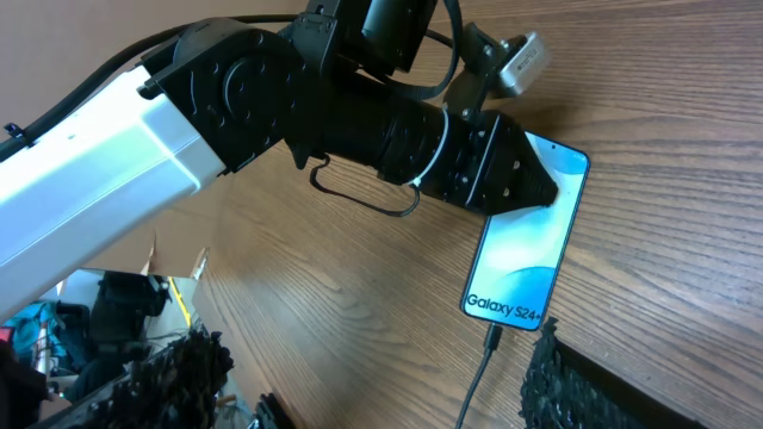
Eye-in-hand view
Lateral offset direction of the phone at x=526, y=234 relative to the TCP: left or right?

Right

By how much should the gripper move forward to bring its tips level with the phone at x=526, y=234?

~217 mm

